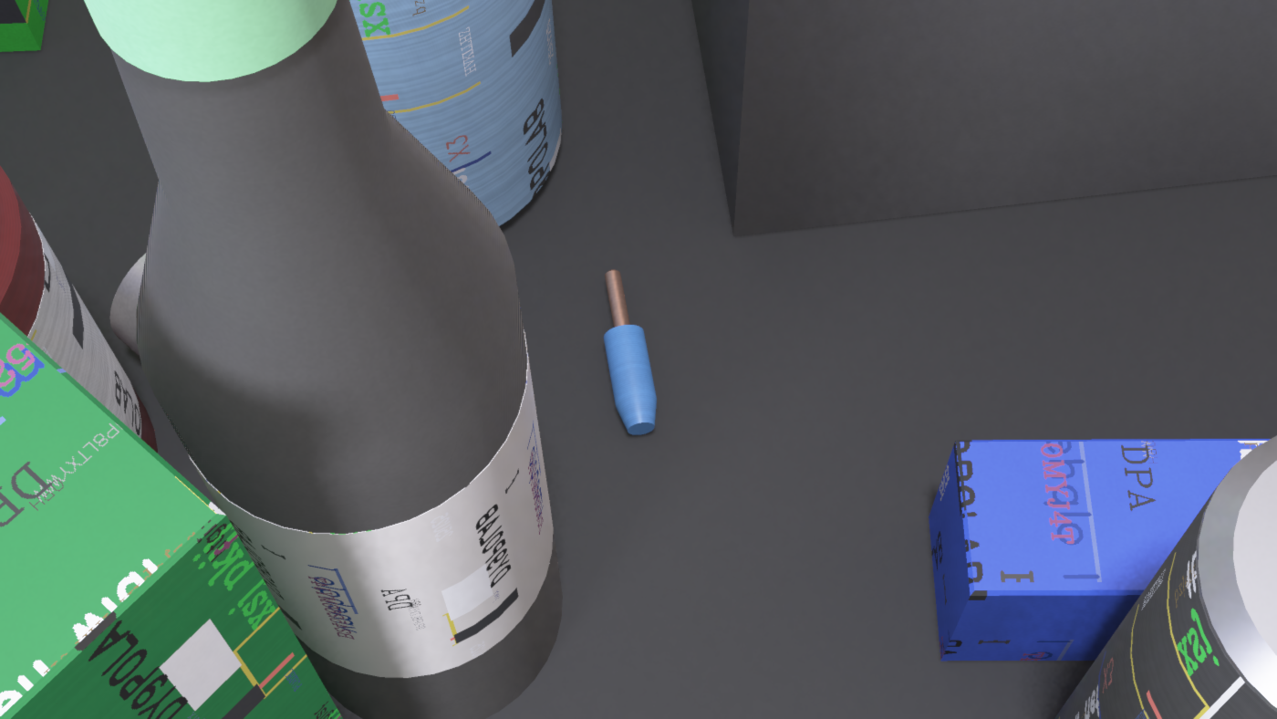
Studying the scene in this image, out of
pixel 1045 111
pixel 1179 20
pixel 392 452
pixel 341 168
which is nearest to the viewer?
pixel 341 168

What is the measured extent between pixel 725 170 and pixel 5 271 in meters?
0.19

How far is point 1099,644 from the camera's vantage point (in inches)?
14.72

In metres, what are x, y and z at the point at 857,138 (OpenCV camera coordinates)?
(0.052, -0.052, 0.405)

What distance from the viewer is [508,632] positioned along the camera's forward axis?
34.7cm

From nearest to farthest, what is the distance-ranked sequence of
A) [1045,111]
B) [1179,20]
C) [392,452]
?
[392,452]
[1179,20]
[1045,111]

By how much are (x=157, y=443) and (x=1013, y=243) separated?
218 mm

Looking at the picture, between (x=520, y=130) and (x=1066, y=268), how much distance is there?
141mm

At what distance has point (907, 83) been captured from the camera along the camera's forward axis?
1.275 feet

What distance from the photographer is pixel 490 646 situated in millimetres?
345

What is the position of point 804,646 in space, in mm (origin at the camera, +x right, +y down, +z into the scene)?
(37, 65, 387)

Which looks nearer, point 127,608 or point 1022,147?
point 127,608

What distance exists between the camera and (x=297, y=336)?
0.24m

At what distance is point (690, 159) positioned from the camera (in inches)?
17.69

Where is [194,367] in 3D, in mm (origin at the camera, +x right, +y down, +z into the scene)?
(-64, 1, 248)

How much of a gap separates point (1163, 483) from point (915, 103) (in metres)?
0.10

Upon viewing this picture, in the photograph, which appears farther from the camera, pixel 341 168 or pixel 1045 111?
pixel 1045 111

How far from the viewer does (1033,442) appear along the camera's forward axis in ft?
1.19

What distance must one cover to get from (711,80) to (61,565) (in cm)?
26.0

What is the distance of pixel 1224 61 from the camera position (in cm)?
39.7

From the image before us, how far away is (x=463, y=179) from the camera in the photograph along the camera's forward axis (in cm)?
40.8

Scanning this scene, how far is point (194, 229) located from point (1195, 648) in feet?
0.52
